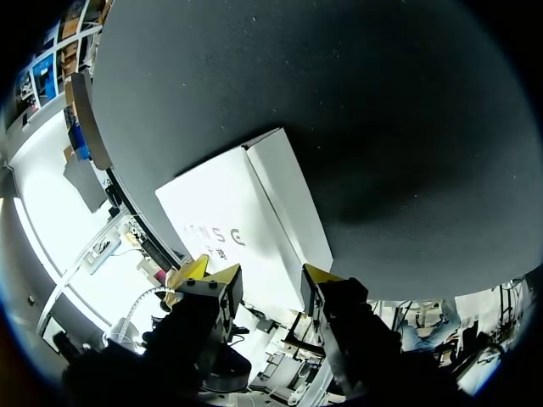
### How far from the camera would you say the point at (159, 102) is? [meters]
The depth is 0.154 m.

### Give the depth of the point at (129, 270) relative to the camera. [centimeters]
It's 237.6 cm away.

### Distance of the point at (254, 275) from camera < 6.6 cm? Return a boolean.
false

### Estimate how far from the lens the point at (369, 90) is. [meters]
About 0.072 m.

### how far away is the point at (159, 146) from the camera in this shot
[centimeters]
Close to 20.8 cm.

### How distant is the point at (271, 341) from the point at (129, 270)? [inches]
Around 171.9 in, point to point.

